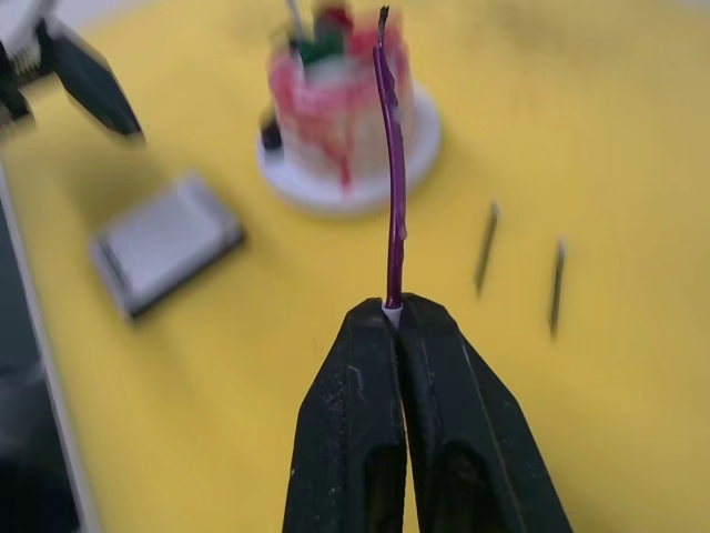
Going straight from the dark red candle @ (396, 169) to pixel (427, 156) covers 18 cm.
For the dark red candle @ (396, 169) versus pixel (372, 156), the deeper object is pixel (372, 156).
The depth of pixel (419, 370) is 7 cm.
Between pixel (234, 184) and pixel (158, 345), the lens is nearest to pixel (158, 345).
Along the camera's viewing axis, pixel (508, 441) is 6 cm out.
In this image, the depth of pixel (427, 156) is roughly 26 cm.
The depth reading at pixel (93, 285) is 27 cm.
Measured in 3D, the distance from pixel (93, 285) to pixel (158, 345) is 7 cm.
